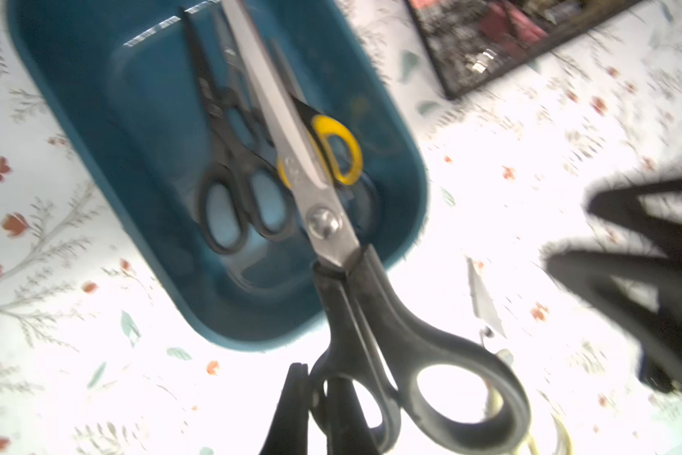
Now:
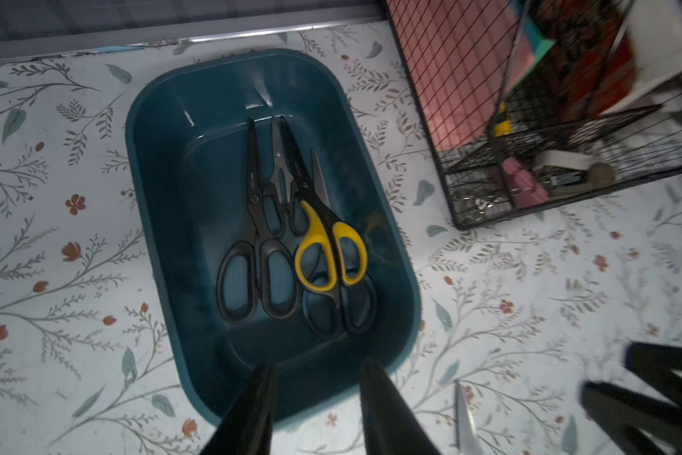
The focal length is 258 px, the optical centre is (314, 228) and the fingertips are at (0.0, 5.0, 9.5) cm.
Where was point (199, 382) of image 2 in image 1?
[211, 320]
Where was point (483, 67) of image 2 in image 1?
out of view
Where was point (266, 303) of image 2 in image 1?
[259, 226]
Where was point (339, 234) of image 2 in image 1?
[322, 129]
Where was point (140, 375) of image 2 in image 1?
[143, 331]
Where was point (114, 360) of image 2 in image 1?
[110, 325]
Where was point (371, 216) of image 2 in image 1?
[354, 102]
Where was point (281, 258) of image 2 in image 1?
[264, 175]
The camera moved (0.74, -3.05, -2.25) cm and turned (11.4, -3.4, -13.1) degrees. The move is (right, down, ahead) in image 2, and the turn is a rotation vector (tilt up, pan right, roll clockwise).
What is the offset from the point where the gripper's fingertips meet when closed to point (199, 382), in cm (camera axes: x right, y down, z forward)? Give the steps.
In image 1: (211, 320)
Lens distortion: small, but non-square pixels can throw off triangulation
Depth by eye: about 15.9 cm
Right of the camera: about -7.1 cm
Down from the camera: about 8.8 cm
Offset = (right, down, depth) - fingertips = (-7.1, 8.8, 15.9) - (0.0, 5.0, 9.5) = (-7.1, 3.8, 6.4) cm
Is that point where the fingertips would close? no
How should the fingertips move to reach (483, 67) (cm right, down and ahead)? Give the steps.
In image 1: out of view, so can't triangulate
Depth by eye: about 19.9 cm
Right of the camera: about 13.1 cm
Down from the camera: about -11.7 cm
Offset = (right, down, depth) - fingertips = (13.1, -11.7, 19.9) - (0.0, 5.0, 9.5) = (13.1, -16.7, 10.4) cm
Is that point where the fingertips would close? no
